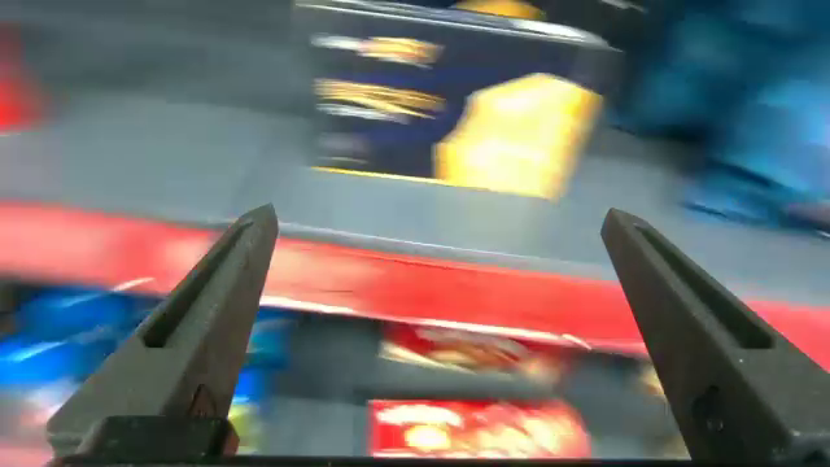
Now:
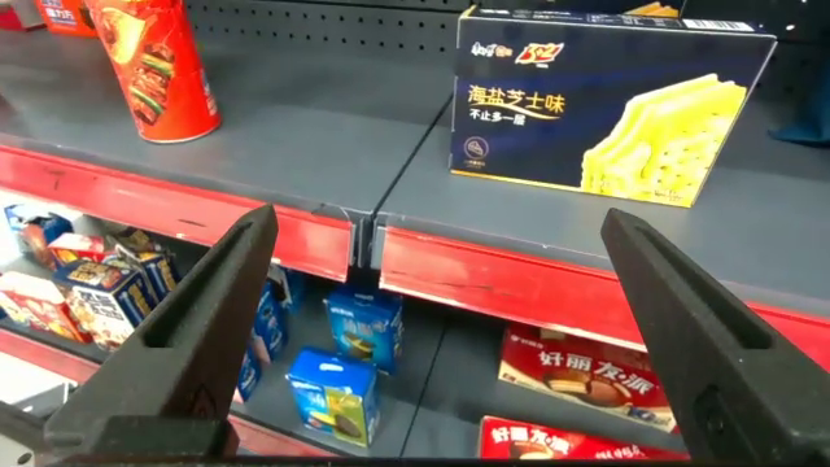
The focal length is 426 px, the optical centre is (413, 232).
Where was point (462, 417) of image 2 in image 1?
[352, 401]
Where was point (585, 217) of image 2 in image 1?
[453, 210]
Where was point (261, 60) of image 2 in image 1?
[78, 30]
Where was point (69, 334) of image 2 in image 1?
out of view
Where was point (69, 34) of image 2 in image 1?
out of view
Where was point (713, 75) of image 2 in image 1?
[553, 77]
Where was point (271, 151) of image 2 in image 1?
[100, 149]
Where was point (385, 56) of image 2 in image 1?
[239, 33]
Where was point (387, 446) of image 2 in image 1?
[276, 445]
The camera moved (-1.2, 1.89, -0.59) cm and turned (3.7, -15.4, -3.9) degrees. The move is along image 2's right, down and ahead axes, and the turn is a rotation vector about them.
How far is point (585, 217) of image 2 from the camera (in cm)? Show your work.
Same point in image 1: (453, 210)
Lens distortion: small
Without the rotation = (453, 210) rotated by (-3.7, 15.4, 3.9) degrees = (575, 244)
Disparity in y = 244 − 217 = 27 px
Pixels from centre = 244 − 232 = 12 px
Depth = (focal length × move down − pixels from centre × move ahead) / disparity = (426 × 1.89 − 12 × (-0.59)) / 27 = (805.14 − (-7.08)) / 27 = 812.22 / 27 = 30.1 cm
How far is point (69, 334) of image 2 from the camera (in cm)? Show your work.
Same point in image 1: out of view, so can't triangulate
Depth ≈ 69.2 cm
